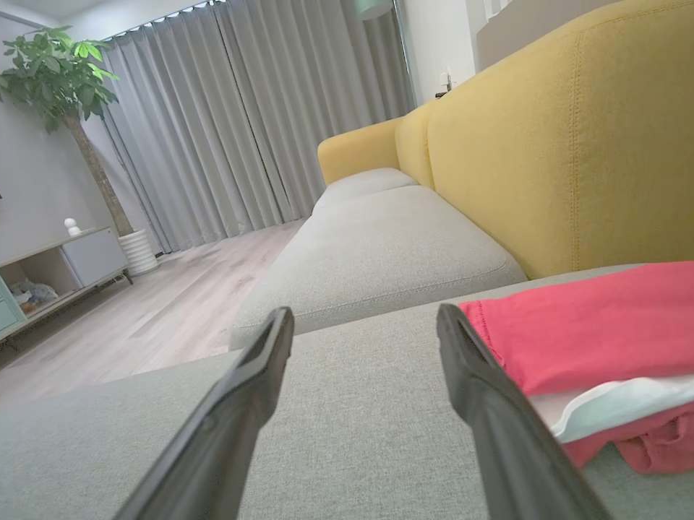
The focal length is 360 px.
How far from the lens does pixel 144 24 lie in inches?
128.73

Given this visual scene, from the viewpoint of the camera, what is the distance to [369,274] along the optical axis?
0.641 m

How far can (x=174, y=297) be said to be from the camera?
2166 mm

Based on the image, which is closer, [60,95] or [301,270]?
[301,270]

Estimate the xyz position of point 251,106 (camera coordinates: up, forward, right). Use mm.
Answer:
(1429, 3469, -888)

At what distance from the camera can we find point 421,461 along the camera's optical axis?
0.212 m

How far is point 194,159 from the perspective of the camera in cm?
362.0

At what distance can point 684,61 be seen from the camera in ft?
1.429

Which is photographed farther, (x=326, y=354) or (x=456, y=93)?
(x=456, y=93)

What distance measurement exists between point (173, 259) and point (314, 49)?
2.329 metres

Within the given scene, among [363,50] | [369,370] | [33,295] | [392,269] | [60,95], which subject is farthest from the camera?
[363,50]

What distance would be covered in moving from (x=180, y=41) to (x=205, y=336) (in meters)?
3.056

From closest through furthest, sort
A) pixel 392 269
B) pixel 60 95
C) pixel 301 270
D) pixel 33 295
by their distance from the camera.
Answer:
1. pixel 392 269
2. pixel 301 270
3. pixel 33 295
4. pixel 60 95

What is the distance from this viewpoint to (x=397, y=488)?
19.9 centimetres

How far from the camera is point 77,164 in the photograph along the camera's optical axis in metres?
3.074

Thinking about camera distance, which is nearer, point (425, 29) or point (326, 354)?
point (326, 354)

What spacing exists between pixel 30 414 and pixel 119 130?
3.866 meters

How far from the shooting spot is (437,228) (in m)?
0.782

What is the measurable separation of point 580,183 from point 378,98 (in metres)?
3.218

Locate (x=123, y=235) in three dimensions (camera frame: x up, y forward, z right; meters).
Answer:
(0.204, 3.133, -1.913)

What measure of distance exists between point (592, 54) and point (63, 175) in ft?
11.715

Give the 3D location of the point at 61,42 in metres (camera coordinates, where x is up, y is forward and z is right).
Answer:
(1.587, 2.688, -2.079)

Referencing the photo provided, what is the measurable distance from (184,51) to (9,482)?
3.859 m
